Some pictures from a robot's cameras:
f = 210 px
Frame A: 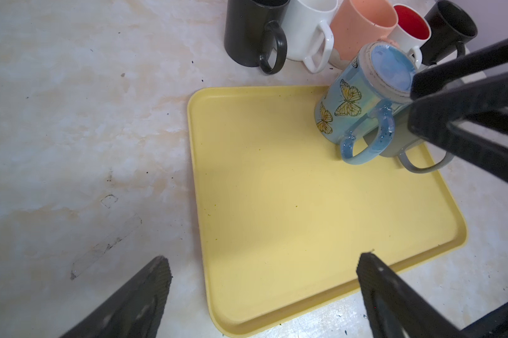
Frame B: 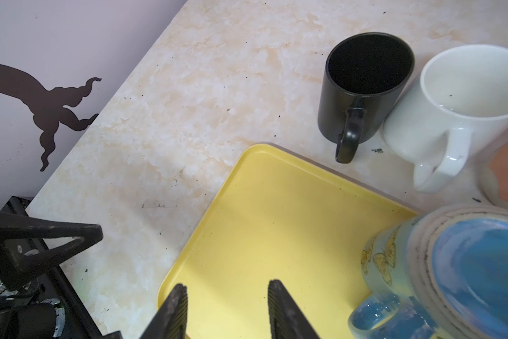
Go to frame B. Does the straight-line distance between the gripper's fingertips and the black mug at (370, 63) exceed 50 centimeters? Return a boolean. False
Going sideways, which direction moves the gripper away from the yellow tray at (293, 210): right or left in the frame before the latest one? Left.
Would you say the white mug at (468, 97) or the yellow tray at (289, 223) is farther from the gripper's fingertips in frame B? The white mug.
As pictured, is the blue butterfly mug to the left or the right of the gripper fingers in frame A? Right.
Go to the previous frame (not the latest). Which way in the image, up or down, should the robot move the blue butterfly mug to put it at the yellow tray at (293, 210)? Down.
